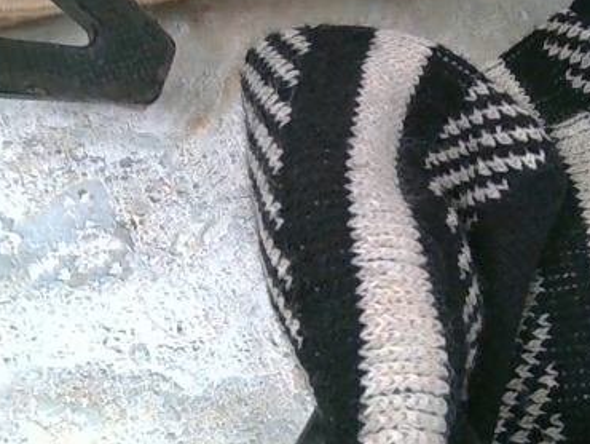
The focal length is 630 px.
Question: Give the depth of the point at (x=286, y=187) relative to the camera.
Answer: 0.088 m.

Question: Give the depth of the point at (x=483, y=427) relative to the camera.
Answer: 0.096 m.

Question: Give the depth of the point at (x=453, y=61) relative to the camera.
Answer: 0.100 m.

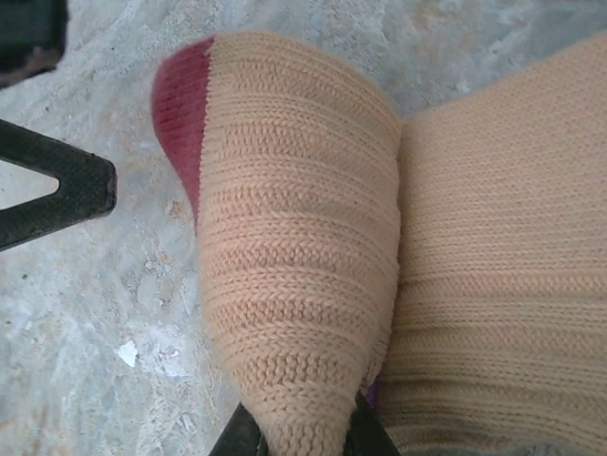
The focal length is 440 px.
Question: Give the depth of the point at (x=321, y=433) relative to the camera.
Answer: 0.065 m.

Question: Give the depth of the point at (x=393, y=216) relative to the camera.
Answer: 0.091 m.

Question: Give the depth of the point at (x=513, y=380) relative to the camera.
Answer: 0.079 m.

